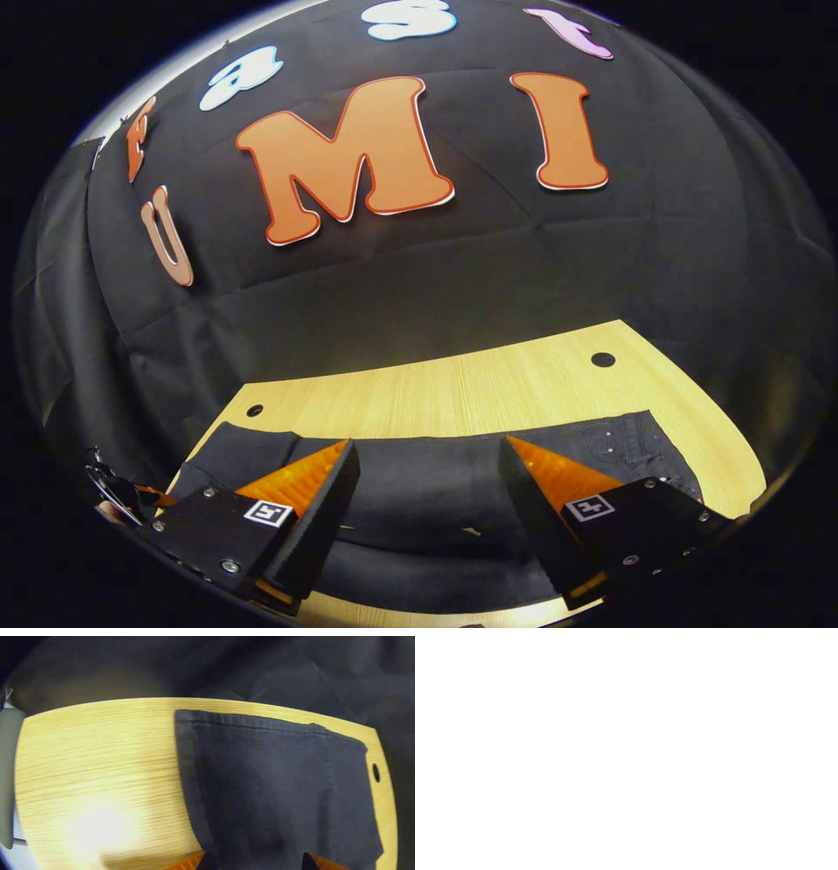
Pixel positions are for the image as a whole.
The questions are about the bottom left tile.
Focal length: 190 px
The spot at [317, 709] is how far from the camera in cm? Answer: 65.3 cm
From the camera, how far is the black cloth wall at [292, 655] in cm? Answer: 53.2 cm
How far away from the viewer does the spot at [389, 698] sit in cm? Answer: 36.7 cm
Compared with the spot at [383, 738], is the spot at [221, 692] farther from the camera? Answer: yes
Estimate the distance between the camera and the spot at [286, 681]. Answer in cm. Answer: 63.3 cm
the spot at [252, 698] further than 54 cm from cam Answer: yes
